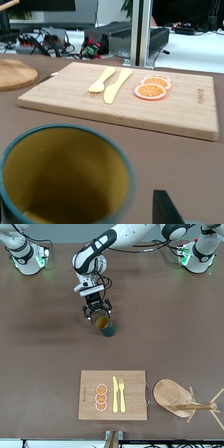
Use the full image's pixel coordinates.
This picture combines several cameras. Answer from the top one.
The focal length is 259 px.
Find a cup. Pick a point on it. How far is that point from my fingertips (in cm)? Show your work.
Where the fingertips would meet: at (76, 204), depth ≈ 16.4 cm
Cup: at (67, 171), depth ≈ 20.5 cm
Ahead = object depth − fingertip depth = 20.5 − 16.4 = 4.1 cm
Right of the fingertips ≈ -1.0 cm
Down from the fingertips ≈ -1.1 cm
Straight-line distance = √(ahead² + right² + down²) = √(4.1² + (-1.0)² + (-1.1)²) = 4.4 cm
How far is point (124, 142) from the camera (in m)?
0.360
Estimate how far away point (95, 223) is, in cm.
21.0
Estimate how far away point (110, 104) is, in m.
0.434
